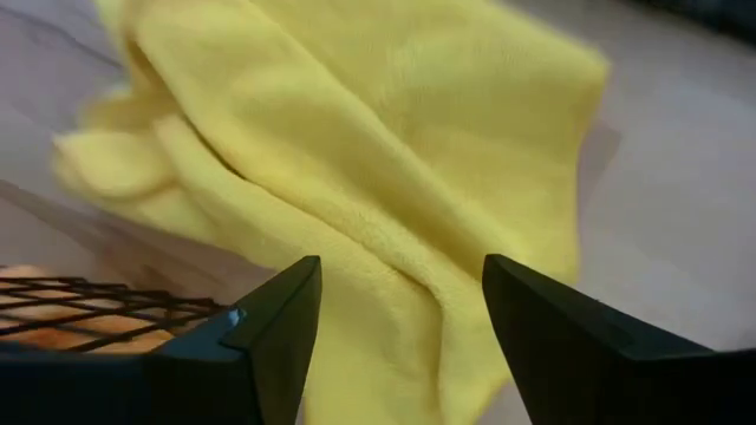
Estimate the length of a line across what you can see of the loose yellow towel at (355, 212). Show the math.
Real span: about 23.2 cm
Opposite edges: (113, 212), (575, 212)
Span in pixels = 575 - 113 = 462 px
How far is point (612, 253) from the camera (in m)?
0.180
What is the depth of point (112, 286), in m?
0.228
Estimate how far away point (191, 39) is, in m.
0.182
